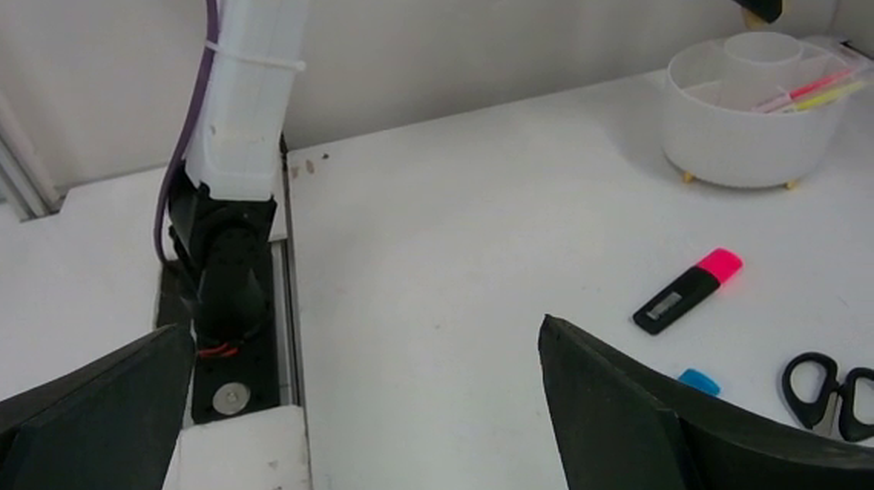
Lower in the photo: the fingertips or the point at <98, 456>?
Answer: The point at <98, 456> is lower in the photo.
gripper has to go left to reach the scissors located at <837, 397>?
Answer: no
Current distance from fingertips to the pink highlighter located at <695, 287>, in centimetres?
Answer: I'd put it at 41.1 cm.
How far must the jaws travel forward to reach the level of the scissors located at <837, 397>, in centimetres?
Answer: Estimated 10.3 cm.
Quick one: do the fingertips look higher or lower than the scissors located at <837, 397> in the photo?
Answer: In the photo, the fingertips appear higher than the scissors located at <837, 397>.
